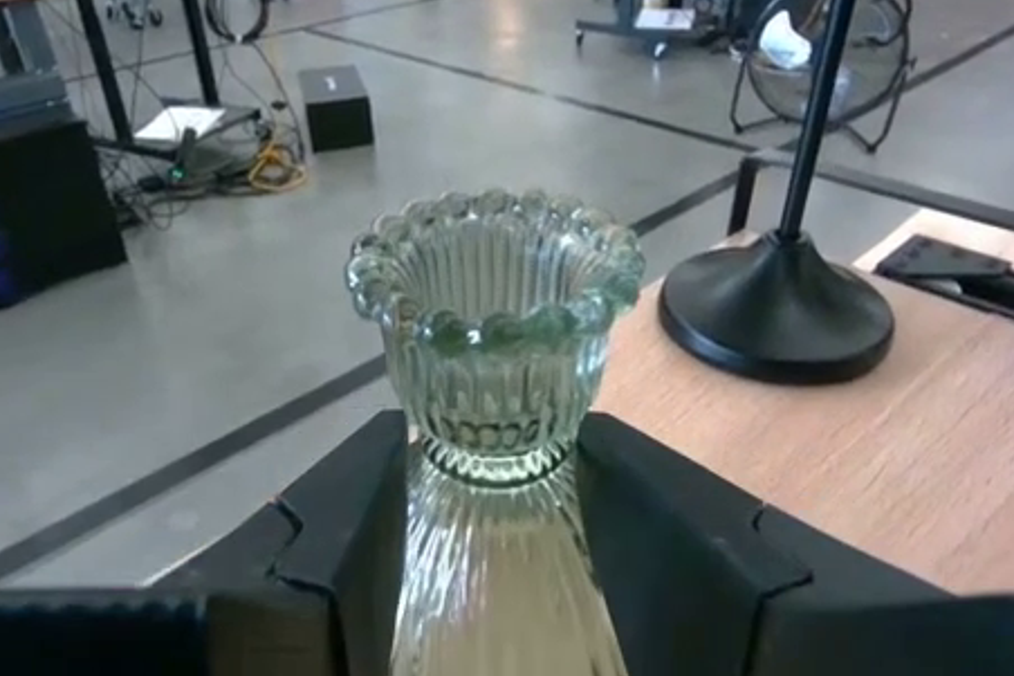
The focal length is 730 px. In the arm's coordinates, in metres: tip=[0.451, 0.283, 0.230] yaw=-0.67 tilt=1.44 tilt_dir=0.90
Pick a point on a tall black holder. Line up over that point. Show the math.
Tall black holder: at (772, 315)
Going straight down, the gripper lands at: (494, 469)
Gap right in the image ~ 0.091 m
Gap up in the image ~ 0.101 m
Image right, in the arm's axes = (cos(yaw), sin(yaw)) = (cos(-0.67), sin(-0.67)) = (0.784, -0.621)
Image up, in the arm's axes = (-sin(yaw), cos(yaw)) = (0.621, 0.784)
Move = gap right * image right + gap up * image up = 0.091 * (0.784, -0.621) + 0.101 * (0.621, 0.784) = (0.134, 0.023) m
New position = tip + move = (0.451, 0.283) + (0.134, 0.023) = (0.585, 0.306) m
Distance to move = sqrt(0.134**2 + 0.023**2) = 0.136 m
Lined up already (within 0.02 m)? 0.136 >= 0.02, so no
